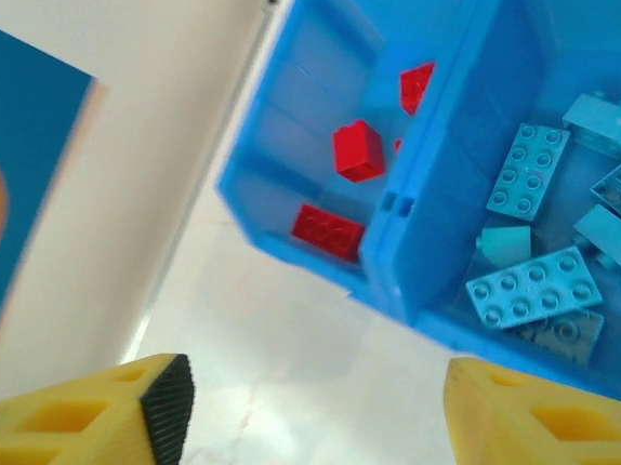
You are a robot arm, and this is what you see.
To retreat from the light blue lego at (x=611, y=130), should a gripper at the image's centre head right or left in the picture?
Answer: left
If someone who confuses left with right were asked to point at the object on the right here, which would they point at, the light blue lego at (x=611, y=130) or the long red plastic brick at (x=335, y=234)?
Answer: the long red plastic brick
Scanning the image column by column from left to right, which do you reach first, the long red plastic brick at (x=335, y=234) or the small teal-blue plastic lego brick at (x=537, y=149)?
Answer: the long red plastic brick
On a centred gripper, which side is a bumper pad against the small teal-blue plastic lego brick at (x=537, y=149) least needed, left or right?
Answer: left
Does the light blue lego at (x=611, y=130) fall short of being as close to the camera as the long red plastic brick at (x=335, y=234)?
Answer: no
